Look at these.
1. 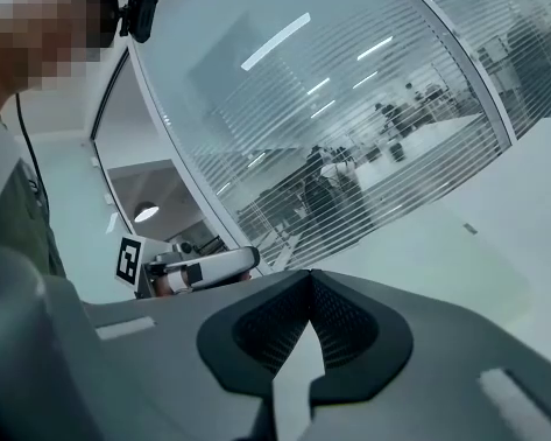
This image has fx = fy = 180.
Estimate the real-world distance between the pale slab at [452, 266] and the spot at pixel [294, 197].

492 millimetres

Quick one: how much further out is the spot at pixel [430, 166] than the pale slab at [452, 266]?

193 millimetres

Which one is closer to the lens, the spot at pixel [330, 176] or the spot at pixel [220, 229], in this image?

the spot at pixel [330, 176]

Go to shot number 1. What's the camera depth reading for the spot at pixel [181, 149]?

691 millimetres

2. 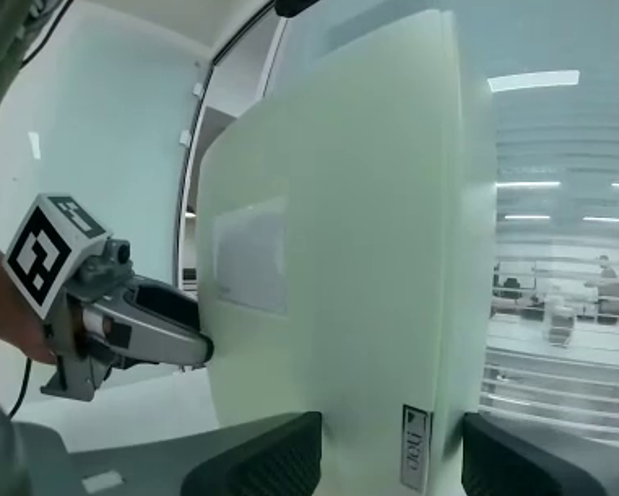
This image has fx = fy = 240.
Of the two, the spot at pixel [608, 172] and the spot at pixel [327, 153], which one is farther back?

the spot at pixel [608, 172]

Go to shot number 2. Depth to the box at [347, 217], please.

92 millimetres

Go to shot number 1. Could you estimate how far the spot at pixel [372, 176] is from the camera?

483 millimetres

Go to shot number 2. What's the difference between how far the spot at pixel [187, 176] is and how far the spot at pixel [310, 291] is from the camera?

1411 millimetres

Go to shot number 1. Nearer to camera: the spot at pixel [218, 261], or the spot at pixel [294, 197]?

the spot at pixel [218, 261]

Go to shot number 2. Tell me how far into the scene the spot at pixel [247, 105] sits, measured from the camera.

1952 millimetres

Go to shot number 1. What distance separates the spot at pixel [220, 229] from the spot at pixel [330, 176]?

486 millimetres

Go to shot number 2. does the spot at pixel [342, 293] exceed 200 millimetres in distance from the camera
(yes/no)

no

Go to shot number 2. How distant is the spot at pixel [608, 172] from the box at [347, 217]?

918 millimetres

